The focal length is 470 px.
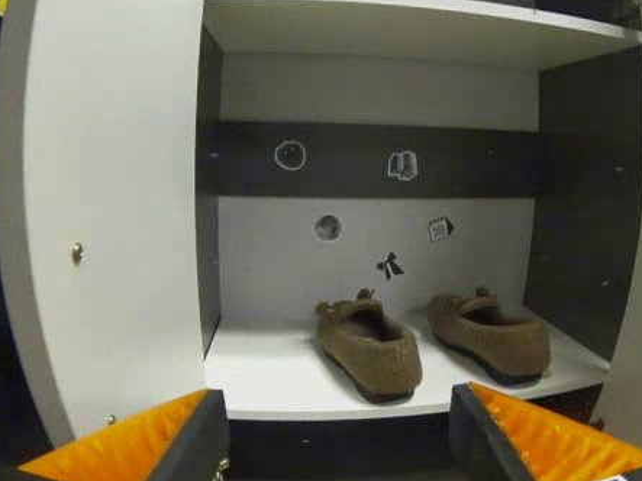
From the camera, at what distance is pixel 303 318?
691 mm

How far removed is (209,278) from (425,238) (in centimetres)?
32.5

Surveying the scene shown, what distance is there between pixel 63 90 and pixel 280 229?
0.523m

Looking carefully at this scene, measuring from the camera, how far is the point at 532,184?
685 millimetres

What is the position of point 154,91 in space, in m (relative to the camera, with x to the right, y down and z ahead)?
(-0.102, -0.099, 0.254)

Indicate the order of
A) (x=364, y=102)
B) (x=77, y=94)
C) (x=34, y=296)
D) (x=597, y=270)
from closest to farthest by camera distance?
(x=34, y=296)
(x=77, y=94)
(x=597, y=270)
(x=364, y=102)

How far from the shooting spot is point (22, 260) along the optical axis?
0.130 metres

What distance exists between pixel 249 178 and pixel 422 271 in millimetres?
304

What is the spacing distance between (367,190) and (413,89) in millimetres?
184

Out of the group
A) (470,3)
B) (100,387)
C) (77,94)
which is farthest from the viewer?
(470,3)

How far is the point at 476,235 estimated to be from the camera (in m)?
0.695

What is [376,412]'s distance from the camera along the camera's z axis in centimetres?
43.5

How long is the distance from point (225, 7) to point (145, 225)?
27.1cm

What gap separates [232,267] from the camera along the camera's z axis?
668 millimetres

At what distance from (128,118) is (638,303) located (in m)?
0.516

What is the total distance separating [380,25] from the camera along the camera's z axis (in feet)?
1.451

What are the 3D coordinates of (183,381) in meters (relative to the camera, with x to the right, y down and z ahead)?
(-0.109, 0.131, 0.345)

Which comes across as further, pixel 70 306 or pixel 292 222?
pixel 292 222

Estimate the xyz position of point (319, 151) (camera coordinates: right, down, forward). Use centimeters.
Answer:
(-0.2, -14.2, 64.2)

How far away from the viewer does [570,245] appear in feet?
1.911

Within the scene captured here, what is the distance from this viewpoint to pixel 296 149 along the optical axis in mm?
638

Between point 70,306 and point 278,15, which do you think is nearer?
point 70,306
